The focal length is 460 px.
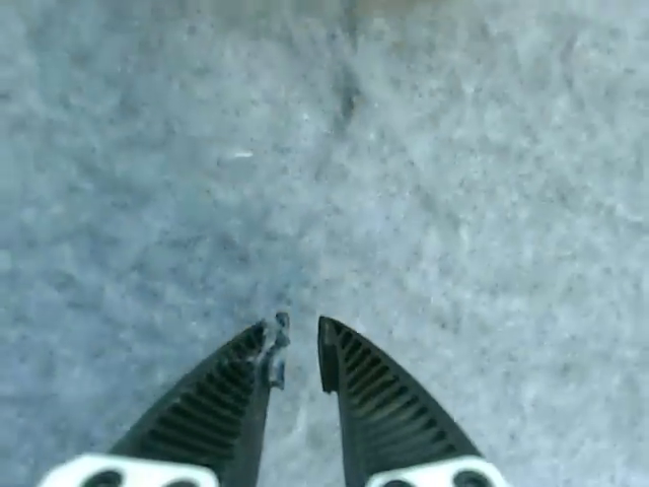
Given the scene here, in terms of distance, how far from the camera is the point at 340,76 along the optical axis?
14.0cm

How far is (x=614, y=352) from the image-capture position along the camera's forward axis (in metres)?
0.147

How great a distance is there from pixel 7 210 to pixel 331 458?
4.33 inches

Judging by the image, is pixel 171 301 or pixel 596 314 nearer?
pixel 171 301

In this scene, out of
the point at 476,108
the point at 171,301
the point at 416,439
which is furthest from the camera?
the point at 476,108

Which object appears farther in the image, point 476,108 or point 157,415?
point 476,108

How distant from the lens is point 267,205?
13.3cm

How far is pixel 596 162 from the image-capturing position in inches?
5.98

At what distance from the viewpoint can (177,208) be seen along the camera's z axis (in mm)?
128

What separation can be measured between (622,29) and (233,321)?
0.163 metres

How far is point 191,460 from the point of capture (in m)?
0.079

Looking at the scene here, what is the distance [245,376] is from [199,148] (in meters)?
0.067

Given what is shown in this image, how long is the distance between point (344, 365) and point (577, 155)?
0.350ft

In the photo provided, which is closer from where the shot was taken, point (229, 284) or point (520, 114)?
point (229, 284)

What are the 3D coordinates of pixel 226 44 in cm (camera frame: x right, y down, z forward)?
(-3.2, -5.9, 13.5)

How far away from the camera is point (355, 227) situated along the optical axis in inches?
5.36

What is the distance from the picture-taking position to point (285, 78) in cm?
13.7

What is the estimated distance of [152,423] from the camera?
0.276ft

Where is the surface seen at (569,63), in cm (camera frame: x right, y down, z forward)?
(7.8, -6.1, 15.4)

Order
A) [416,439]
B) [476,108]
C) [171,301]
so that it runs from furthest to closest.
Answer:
1. [476,108]
2. [171,301]
3. [416,439]

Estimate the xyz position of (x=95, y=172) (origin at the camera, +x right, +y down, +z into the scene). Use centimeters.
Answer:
(-6.6, -1.9, 12.5)

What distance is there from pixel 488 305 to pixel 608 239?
4.8cm

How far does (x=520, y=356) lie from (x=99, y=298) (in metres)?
0.123
